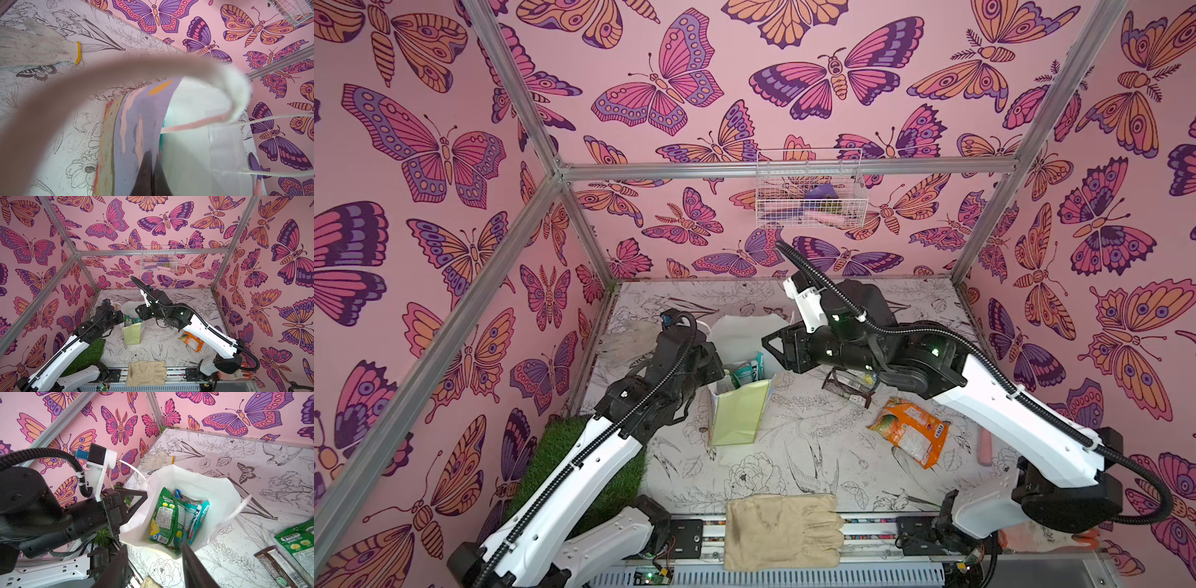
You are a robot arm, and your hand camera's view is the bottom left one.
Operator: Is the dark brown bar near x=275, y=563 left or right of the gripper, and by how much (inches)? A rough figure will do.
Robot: 13 in to the right
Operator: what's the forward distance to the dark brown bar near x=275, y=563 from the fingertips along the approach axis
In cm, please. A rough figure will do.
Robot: 12 cm
